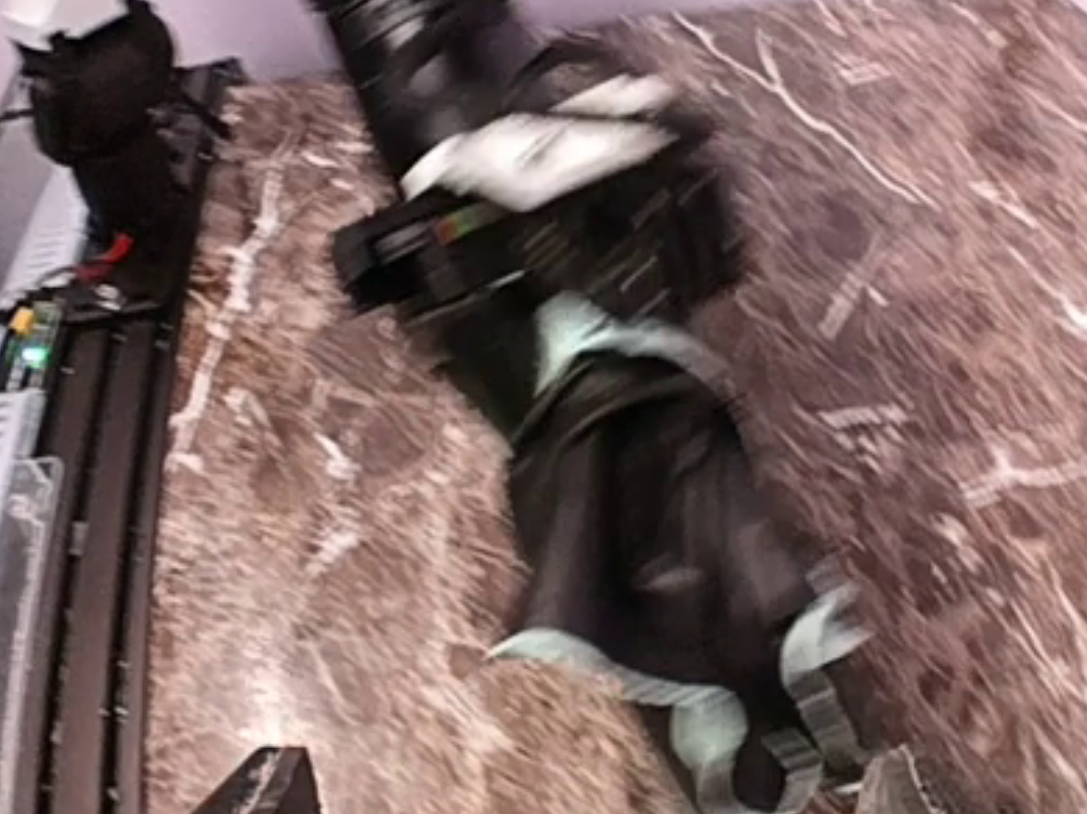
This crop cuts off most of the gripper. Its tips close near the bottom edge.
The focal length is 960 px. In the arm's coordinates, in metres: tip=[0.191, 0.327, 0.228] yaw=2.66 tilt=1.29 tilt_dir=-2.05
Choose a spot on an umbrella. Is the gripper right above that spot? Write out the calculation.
Umbrella: pixel (656, 536)
Going straight down, the gripper lands: below the image
Offset right in the image ≈ 0.014 m
Offset up in the image ≈ 0.088 m
Image right, in the arm's axes = (cos(yaw), sin(yaw)) = (cos(2.66), sin(2.66)) = (-0.886, 0.463)
Image up, in the arm's axes = (-sin(yaw), cos(yaw)) = (-0.463, -0.886)
Move = offset right × image right + offset up × image up = 0.014 × (-0.886, 0.463) + 0.088 × (-0.463, -0.886) = (-0.053, -0.071) m
Target = tip + move = (0.191, 0.327) + (-0.053, -0.071) = (0.138, 0.256) m
Length of the move = √((-0.053)² + (-0.071)²) = 0.089 m
Lined up (within 0.02 m)? 0.089 ≥ 0.02, so no
